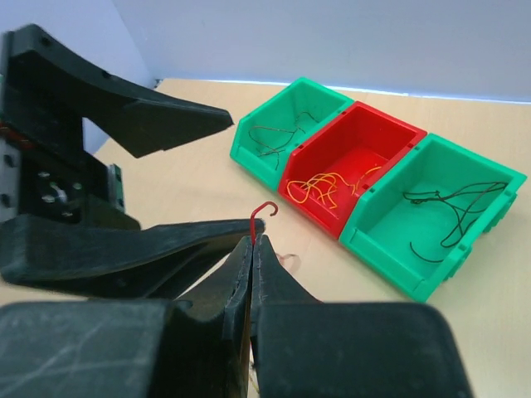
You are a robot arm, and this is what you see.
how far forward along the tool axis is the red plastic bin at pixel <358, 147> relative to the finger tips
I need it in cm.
32.8 centimetres
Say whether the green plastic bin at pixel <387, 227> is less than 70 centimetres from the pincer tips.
yes
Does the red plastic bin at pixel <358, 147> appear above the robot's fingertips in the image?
yes
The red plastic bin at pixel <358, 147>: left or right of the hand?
right
